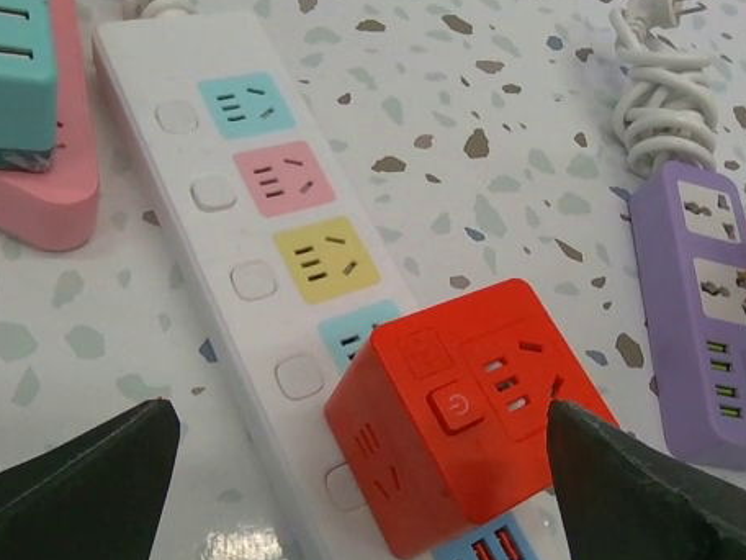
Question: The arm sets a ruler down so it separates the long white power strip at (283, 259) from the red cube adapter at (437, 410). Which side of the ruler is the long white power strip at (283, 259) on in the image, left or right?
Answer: left

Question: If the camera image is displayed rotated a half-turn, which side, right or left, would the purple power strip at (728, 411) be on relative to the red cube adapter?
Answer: left

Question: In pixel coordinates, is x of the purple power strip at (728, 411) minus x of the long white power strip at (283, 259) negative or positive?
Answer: positive

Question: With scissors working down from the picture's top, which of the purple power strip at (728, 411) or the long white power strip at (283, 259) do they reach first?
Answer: the long white power strip

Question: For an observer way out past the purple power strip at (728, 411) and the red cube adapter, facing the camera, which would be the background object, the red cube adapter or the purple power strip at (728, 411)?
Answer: the red cube adapter

